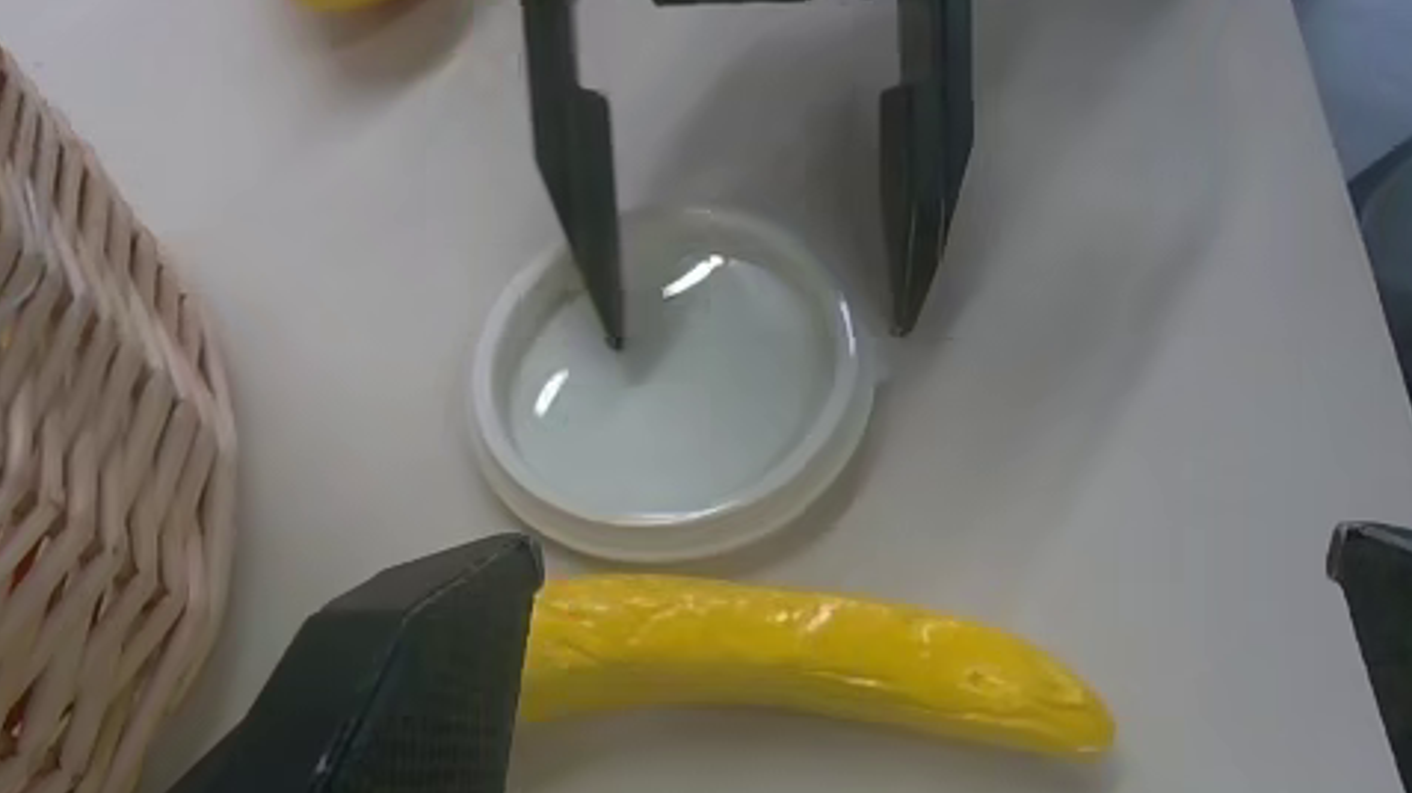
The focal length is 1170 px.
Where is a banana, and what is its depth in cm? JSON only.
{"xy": [806, 658], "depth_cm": 19.6}
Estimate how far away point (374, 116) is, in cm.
30.8
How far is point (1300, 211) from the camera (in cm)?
26.5
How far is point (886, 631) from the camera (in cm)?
19.7
